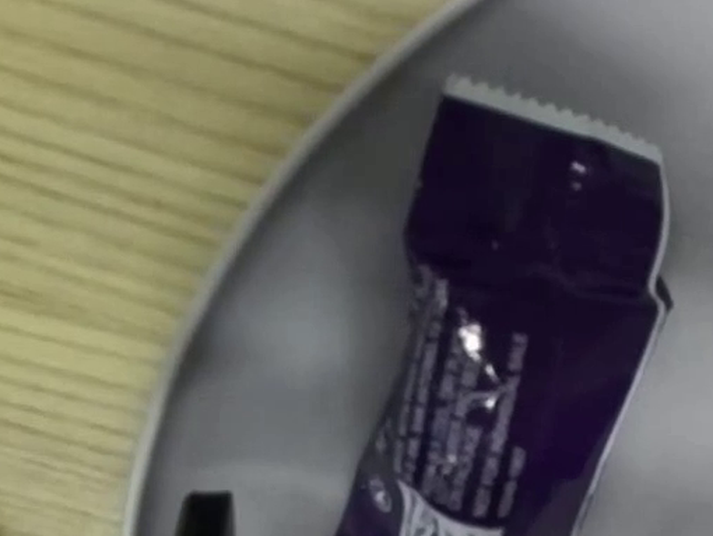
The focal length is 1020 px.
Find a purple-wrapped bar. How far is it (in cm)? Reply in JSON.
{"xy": [536, 231], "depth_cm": 14.0}
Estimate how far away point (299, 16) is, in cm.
16.0
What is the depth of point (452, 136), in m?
0.13
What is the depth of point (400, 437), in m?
0.15
